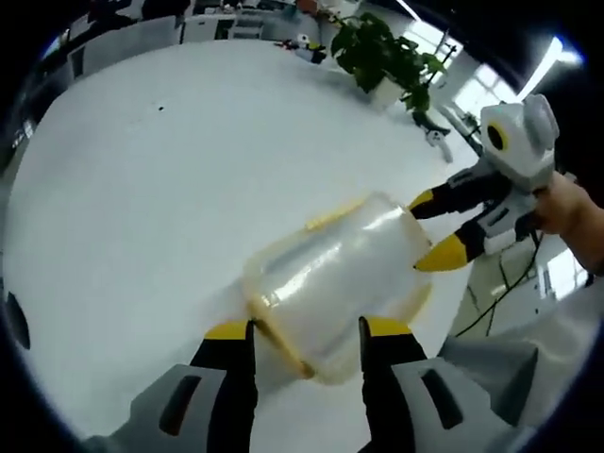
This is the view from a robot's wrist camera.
Is the point at (179,243) located more distant from the camera compared to the point at (412,195)? Format: JSON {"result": false}
depth check: the point at (318,383) beyond the white table at (142,179)? Format: JSON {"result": false}
Which is farther away in this picture, the point at (197,334) or the point at (420,160)? Format: JSON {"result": "point at (420,160)"}
